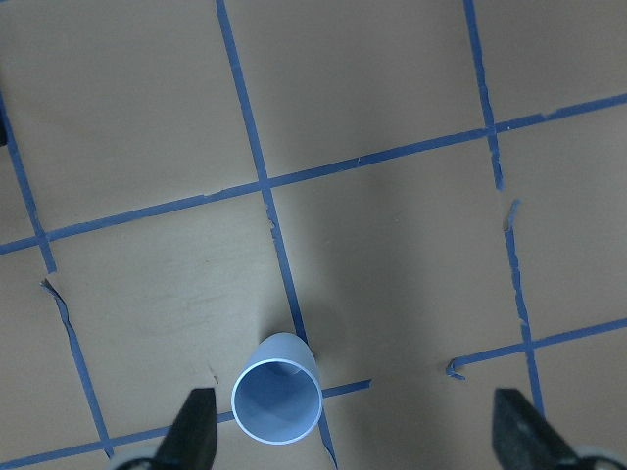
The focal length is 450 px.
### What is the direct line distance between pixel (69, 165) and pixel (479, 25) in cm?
44.1 cm.

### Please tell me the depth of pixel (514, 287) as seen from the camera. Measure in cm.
49.1 cm.

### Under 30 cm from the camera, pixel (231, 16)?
No.

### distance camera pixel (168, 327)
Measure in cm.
49.1 cm.

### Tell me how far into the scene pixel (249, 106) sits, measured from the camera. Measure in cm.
46.2 cm.

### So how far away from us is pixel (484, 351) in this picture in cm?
50.0 cm.

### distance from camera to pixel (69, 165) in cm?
46.7 cm.

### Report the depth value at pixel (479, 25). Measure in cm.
45.6 cm.

